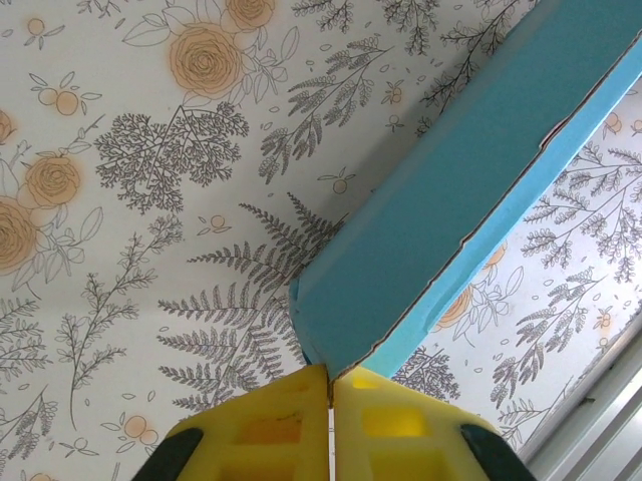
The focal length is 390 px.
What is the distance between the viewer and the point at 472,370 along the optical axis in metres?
0.246

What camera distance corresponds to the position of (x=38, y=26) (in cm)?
20.7

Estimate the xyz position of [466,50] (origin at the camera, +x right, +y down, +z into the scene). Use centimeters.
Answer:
(8.8, -11.7, 23.9)

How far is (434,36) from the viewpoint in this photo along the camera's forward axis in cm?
23.6

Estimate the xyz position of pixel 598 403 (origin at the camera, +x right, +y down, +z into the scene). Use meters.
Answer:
(0.183, 0.109, 0.259)

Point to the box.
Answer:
[441,220]

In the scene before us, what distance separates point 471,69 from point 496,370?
190 millimetres

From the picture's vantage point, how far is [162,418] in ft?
0.729

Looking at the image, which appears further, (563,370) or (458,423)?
(563,370)

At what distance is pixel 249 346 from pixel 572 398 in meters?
0.214

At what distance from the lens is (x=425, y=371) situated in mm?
242

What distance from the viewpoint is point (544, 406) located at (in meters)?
0.254

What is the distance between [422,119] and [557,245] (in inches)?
4.70

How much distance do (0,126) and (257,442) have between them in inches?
9.12

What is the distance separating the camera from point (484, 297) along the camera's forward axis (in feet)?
0.805

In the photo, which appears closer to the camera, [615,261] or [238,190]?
[238,190]

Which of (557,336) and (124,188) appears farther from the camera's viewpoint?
(557,336)

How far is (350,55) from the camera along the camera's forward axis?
22.9 centimetres
